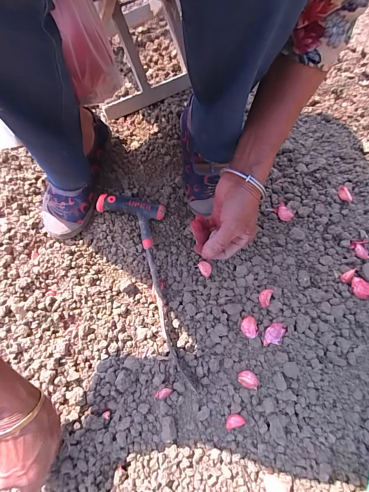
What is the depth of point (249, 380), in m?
0.389
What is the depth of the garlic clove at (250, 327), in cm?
41.5
